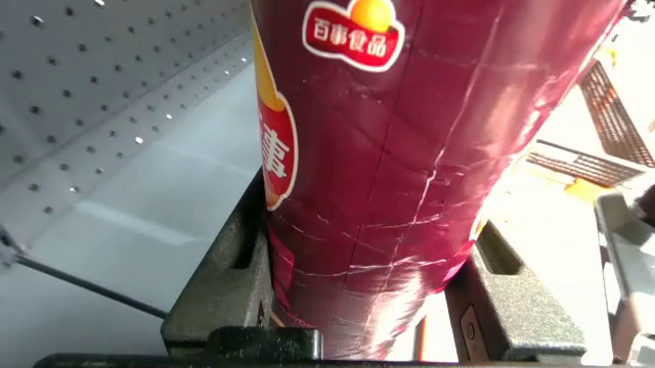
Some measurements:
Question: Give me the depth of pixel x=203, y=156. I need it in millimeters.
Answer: 309 millimeters

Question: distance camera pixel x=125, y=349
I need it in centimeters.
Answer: 18.5 centimeters

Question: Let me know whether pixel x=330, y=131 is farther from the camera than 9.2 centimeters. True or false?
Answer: false

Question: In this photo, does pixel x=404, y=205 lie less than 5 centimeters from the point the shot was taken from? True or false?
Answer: false

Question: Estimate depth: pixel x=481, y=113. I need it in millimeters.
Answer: 48 millimeters

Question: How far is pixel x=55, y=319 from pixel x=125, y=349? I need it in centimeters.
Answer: 4.4 centimeters

